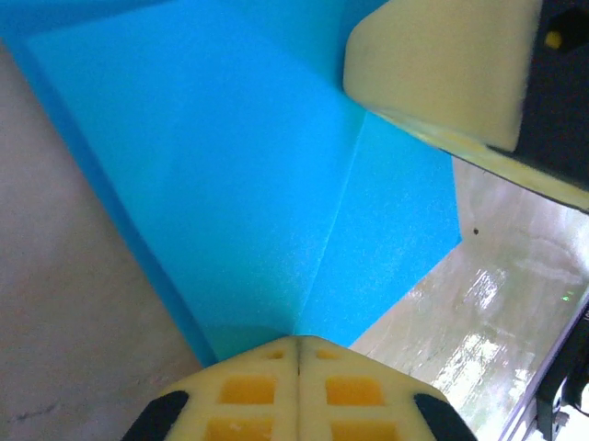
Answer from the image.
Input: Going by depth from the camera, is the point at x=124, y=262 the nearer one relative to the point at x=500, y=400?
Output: Yes
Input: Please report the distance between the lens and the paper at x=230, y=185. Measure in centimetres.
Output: 7.2 cm
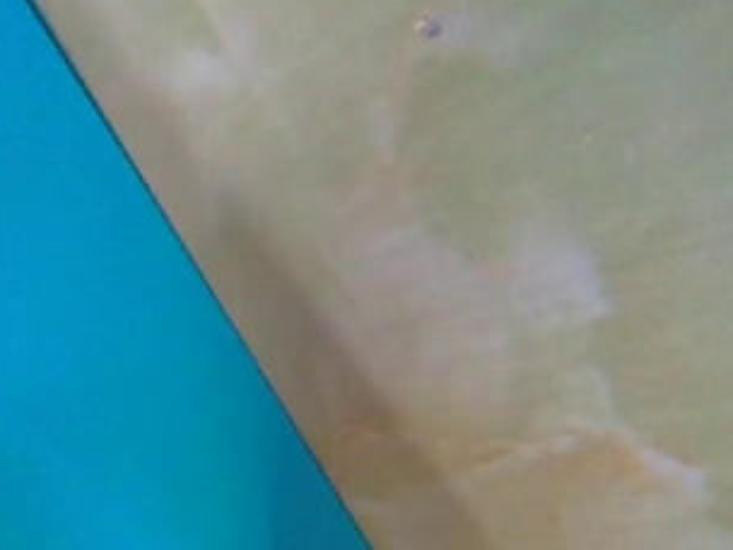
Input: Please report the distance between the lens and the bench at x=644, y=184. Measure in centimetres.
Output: 5.5 cm
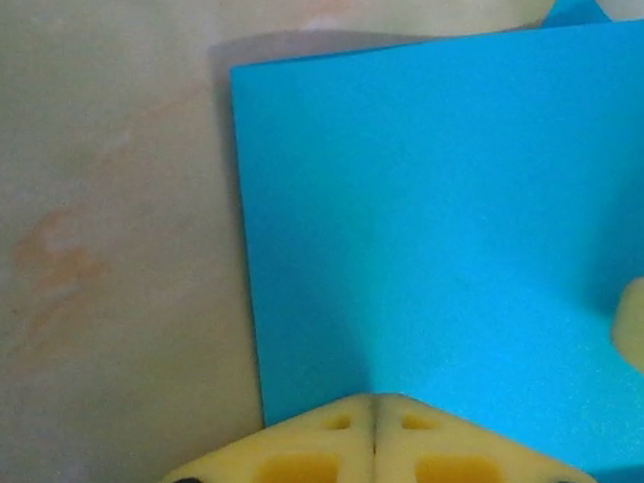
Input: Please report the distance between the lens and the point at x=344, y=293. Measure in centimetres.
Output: 7.9 cm
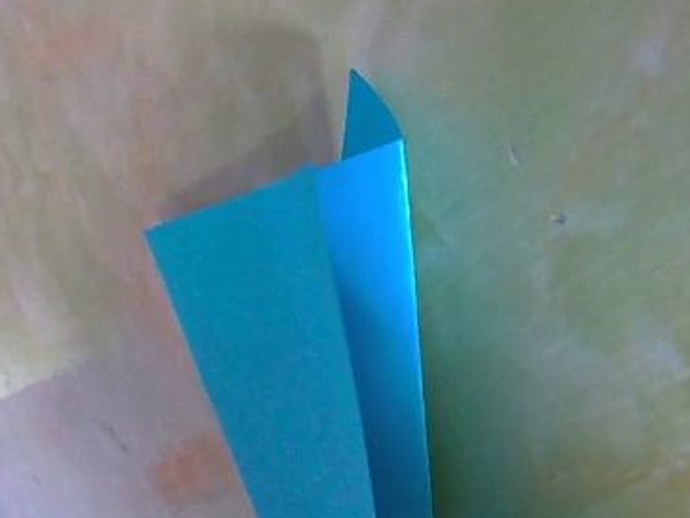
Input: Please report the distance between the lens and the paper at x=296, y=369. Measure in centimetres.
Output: 11.8 cm
